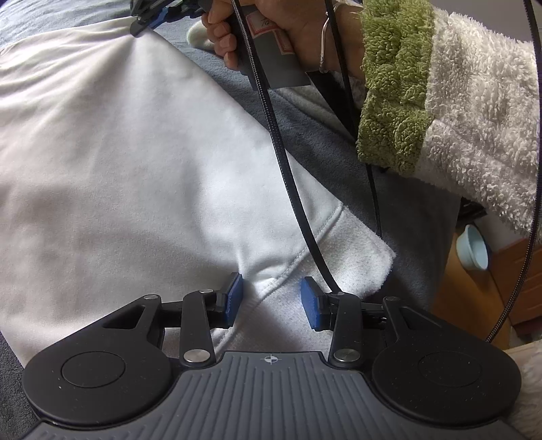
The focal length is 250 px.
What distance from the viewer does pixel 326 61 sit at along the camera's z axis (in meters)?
0.160

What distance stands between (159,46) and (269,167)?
0.215 meters

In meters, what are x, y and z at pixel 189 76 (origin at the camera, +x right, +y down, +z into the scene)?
(-0.086, -0.150, 0.217)

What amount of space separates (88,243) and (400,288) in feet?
0.901

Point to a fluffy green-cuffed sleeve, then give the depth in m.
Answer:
(440, 112), 0.120 m

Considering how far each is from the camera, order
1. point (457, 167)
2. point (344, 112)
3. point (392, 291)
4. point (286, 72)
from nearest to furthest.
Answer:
point (457, 167) < point (286, 72) < point (392, 291) < point (344, 112)

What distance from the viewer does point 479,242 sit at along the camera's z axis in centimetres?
118.8

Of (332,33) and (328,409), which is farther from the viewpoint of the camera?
(332,33)

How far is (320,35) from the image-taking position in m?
0.144

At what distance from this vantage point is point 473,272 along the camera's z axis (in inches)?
47.80

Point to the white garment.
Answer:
(118, 162)

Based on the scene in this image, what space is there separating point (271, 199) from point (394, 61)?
12.9 centimetres

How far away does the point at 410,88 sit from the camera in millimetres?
124

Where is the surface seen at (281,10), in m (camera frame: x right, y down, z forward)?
(0.006, -0.151, 0.132)

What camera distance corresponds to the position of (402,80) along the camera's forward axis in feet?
0.408

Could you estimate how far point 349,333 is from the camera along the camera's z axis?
0.233 feet

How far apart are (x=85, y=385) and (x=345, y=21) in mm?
227

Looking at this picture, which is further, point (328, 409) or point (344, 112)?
point (344, 112)

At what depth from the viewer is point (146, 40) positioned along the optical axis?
0.739 feet
